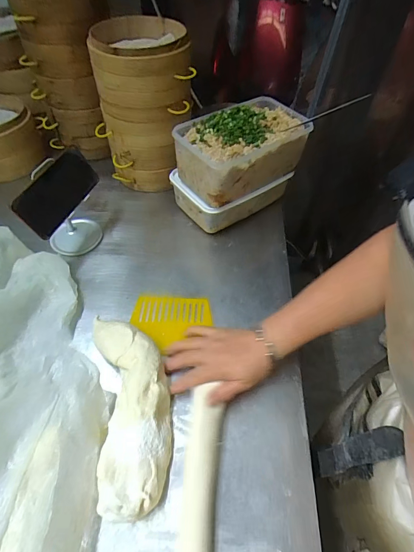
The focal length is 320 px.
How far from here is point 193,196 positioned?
0.593 m

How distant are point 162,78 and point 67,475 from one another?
59.3 centimetres

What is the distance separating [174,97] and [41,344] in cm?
48.1

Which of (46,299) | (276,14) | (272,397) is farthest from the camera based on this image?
(276,14)

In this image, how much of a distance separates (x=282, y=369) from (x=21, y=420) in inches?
13.77

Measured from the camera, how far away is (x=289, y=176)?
25.74 inches

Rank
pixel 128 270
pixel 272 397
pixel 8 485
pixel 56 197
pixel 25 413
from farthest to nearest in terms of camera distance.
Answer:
pixel 56 197
pixel 128 270
pixel 272 397
pixel 25 413
pixel 8 485

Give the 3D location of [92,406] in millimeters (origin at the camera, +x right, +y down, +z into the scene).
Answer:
(-141, 161, 398)

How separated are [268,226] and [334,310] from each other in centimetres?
31.0

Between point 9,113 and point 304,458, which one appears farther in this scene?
point 9,113

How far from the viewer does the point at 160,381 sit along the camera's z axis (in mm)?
425

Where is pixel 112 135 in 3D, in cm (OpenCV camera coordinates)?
(-18.9, -28.0, 64.0)

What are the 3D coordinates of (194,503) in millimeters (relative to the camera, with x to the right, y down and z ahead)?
(-14, 257, 365)

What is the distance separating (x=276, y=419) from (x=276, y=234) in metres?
0.356

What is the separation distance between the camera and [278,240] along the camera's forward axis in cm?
64.3

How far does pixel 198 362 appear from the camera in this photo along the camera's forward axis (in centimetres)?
44.2

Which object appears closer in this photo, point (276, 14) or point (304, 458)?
point (304, 458)

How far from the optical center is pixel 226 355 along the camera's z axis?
1.413 feet

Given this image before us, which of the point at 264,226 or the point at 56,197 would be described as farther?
the point at 56,197

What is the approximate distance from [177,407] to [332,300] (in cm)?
25.1

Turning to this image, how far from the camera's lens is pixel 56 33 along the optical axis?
1.953ft

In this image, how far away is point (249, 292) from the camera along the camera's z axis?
578 mm

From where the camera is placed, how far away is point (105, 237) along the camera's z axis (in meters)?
0.635
